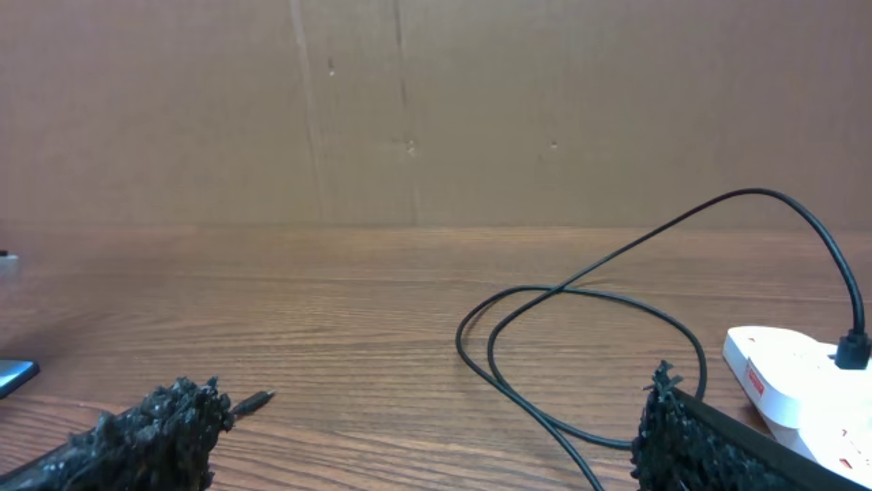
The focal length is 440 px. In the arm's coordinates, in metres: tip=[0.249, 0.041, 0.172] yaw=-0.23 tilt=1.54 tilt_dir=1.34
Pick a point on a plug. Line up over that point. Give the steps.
Plug: at (854, 343)
Where the gripper would land: below the picture
Gap right in the picture ≈ 0.237 m
Gap up in the picture ≈ 0.136 m
Picture right, in the arm's axes = (cos(yaw), sin(yaw)) = (cos(-0.23), sin(-0.23)) = (0.974, -0.228)
Picture up, in the arm's axes = (-sin(yaw), cos(yaw)) = (0.228, 0.974)
Move = gap right · picture right + gap up · picture up = 0.237 · (0.974, -0.228) + 0.136 · (0.228, 0.974) = (0.262, 0.078) m
Target = tip + move = (0.249, 0.041) + (0.262, 0.078) = (0.511, 0.119) m
Length of the move = √(0.262² + 0.078²) = 0.273 m
Lined up before moving (within 0.02 m)? 0.273 ≥ 0.02, so no
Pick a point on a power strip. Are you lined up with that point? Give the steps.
Power strip: at (810, 396)
Where the gripper would land: below the picture
Gap right in the picture ≈ 0.210 m
Gap up in the picture ≈ 0.122 m
Picture right, in the arm's axes = (cos(yaw), sin(yaw)) = (cos(-0.23), sin(-0.23)) = (0.974, -0.228)
Picture up, in the arm's axes = (-sin(yaw), cos(yaw)) = (0.228, 0.974)
Move = gap right · picture right + gap up · picture up = 0.210 · (0.974, -0.228) + 0.122 · (0.228, 0.974) = (0.232, 0.071) m
Target = tip + move = (0.249, 0.041) + (0.232, 0.071) = (0.481, 0.112) m
Length of the move = √(0.232² + 0.071²) = 0.243 m
Lined up (within 0.02 m)? 0.243 ≥ 0.02, so no
